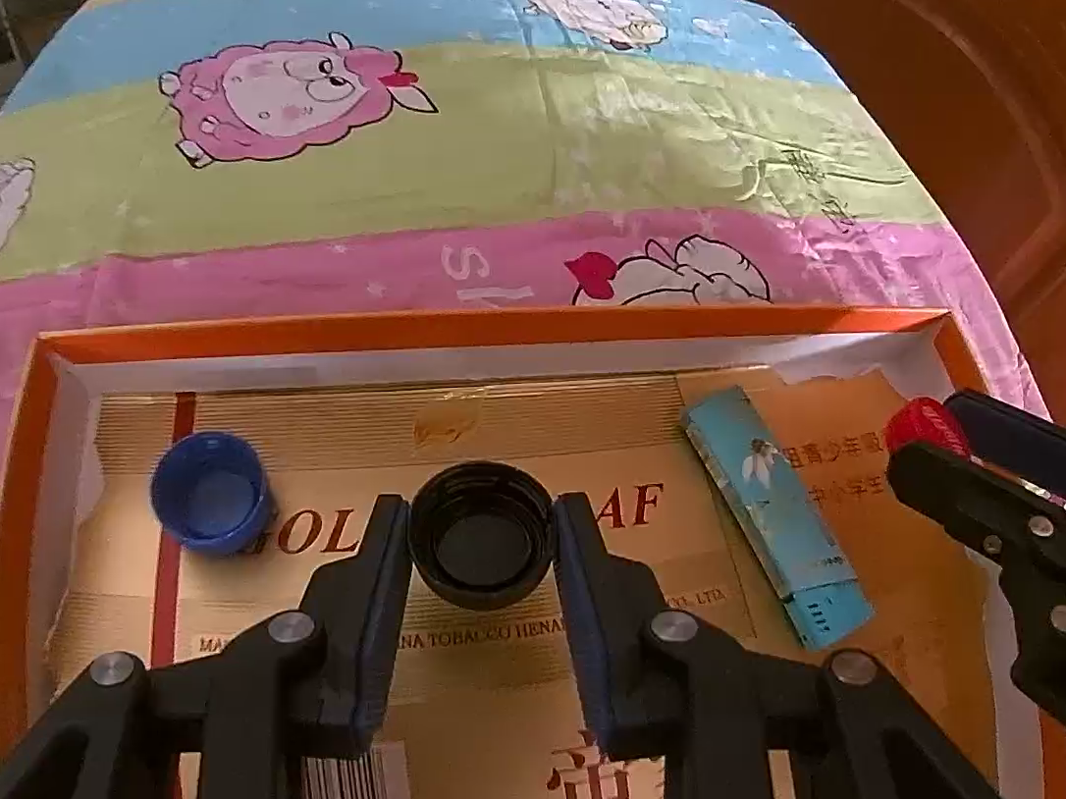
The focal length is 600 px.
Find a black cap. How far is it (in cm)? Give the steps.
Location: (482, 518)
Edges: (479, 461), (479, 610)
Apparent size = 610 - 461 = 149 px
Physical size ≈ 3.1 cm
Depth = focal length · physical size / apparent size = 600 · 3.1 / 149 = 12.5 cm
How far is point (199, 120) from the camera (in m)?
0.232
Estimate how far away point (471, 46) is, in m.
0.280
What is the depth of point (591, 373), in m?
0.177
